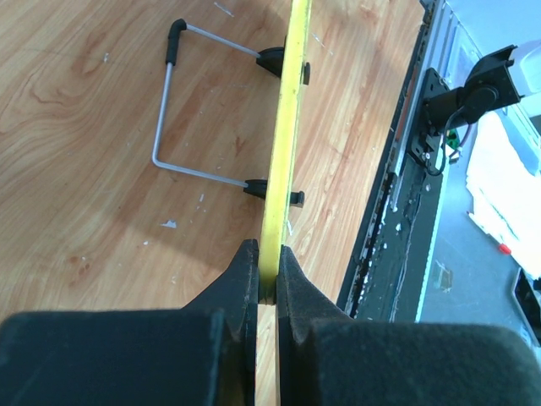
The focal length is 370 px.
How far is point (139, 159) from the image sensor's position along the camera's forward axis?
32.7 centimetres

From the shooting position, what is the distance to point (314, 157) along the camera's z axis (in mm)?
457

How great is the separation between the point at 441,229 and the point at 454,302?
0.395 ft

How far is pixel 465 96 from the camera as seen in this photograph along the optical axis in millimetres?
555

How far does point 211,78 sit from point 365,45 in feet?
0.966

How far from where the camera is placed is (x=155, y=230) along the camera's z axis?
0.326 metres

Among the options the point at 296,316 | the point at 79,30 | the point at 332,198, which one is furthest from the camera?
the point at 332,198

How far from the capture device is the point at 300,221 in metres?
0.428

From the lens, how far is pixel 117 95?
32.6 centimetres

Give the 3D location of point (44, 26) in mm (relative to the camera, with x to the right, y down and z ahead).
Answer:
(-187, -145, 298)

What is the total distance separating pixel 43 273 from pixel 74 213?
0.050 metres

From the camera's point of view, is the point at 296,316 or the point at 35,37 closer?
the point at 296,316

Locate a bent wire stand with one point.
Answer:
(172, 47)

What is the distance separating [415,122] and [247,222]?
374 mm

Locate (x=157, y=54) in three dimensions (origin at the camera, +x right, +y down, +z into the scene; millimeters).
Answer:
(-110, -144, 354)

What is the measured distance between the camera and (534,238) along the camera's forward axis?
0.823 m

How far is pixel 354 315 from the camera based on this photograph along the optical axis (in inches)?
18.00

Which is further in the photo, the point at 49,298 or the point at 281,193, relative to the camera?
the point at 49,298
